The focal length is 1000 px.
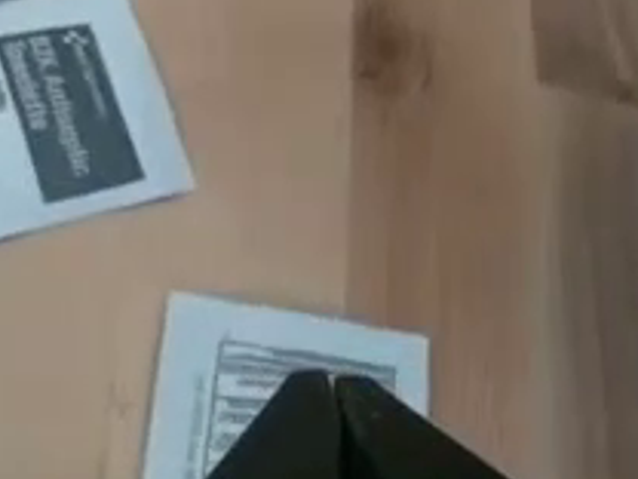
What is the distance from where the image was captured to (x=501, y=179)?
8.67 inches

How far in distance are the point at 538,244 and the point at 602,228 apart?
0.66 inches

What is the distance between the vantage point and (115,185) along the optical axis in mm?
192

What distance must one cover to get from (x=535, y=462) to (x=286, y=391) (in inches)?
4.42

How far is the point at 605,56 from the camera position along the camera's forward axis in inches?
9.53

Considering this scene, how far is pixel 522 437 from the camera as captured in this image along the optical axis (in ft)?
0.657

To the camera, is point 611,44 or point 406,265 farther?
point 611,44

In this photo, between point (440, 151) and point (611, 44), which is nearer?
point (440, 151)

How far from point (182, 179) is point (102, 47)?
33 millimetres

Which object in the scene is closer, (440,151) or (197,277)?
(197,277)

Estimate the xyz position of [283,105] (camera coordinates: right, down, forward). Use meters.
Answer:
(-0.008, -0.028, 0.211)

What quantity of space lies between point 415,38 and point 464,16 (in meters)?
0.015

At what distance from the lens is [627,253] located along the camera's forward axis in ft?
0.730

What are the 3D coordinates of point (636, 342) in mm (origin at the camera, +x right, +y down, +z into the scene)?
(66, 22, 215)

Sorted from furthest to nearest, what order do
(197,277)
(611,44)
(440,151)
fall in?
(611,44) → (440,151) → (197,277)

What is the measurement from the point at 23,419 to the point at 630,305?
128mm

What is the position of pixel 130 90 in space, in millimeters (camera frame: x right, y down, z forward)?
(-39, -30, 201)

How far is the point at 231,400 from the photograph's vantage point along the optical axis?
185mm

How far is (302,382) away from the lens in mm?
104

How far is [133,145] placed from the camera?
197mm

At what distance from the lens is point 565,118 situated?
0.232m

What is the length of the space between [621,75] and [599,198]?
3.5 centimetres

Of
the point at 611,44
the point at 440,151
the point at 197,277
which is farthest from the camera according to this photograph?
the point at 611,44
